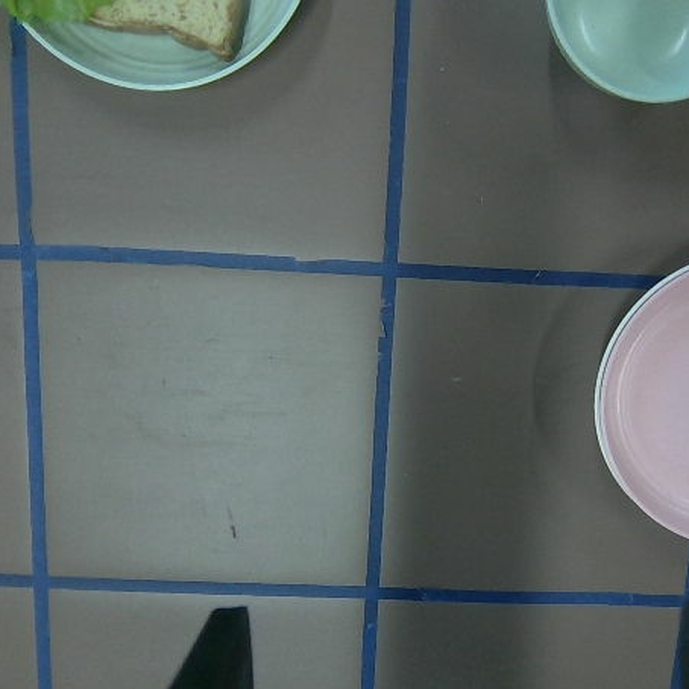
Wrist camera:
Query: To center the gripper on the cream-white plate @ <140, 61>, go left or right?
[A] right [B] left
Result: B
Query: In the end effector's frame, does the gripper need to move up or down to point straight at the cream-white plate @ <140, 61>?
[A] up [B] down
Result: A
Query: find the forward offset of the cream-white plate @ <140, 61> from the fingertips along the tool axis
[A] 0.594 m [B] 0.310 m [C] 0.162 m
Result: B
